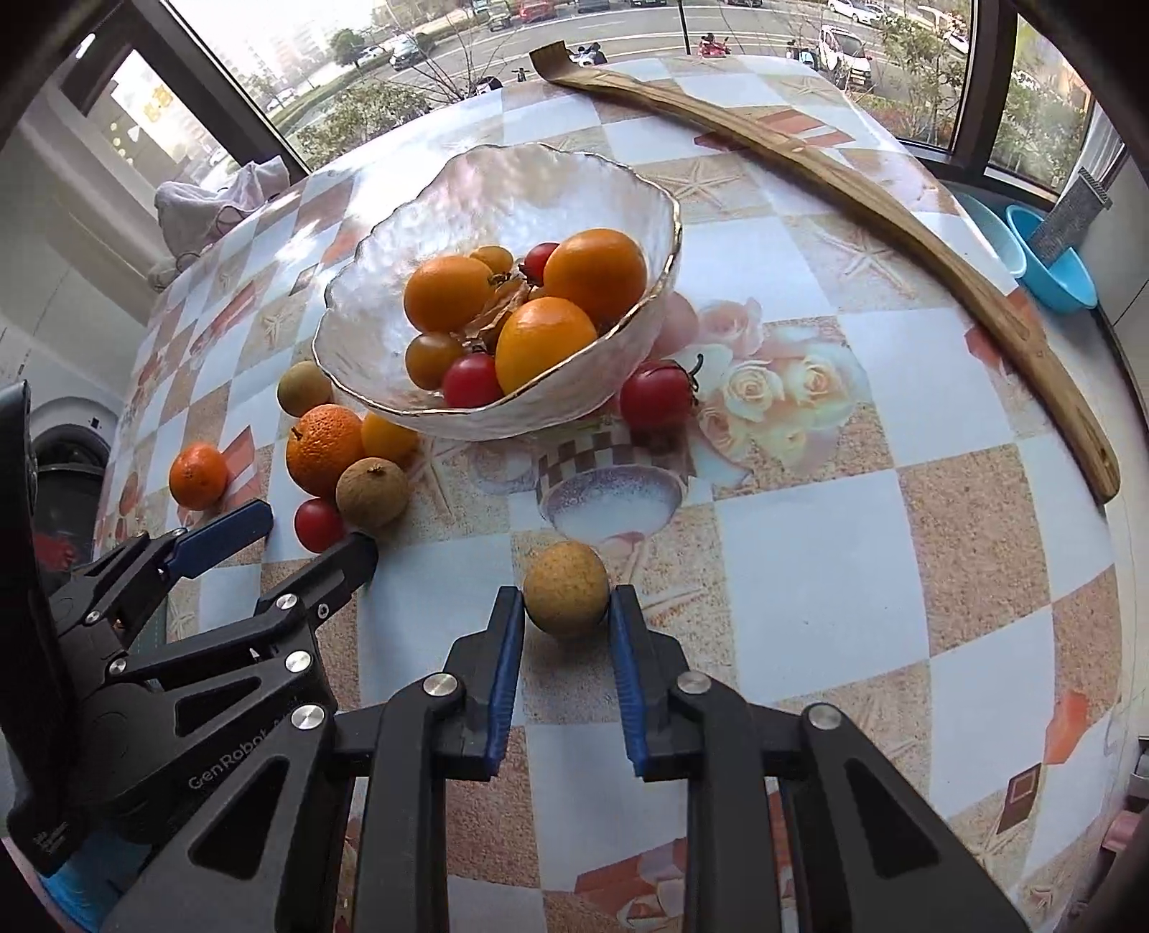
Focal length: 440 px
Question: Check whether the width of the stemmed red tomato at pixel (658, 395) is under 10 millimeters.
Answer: no

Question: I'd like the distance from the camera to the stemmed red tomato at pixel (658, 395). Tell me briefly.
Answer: Somewhere near 127 millimeters.

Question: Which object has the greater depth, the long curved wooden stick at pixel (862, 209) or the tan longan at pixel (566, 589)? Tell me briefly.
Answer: That would be the long curved wooden stick.

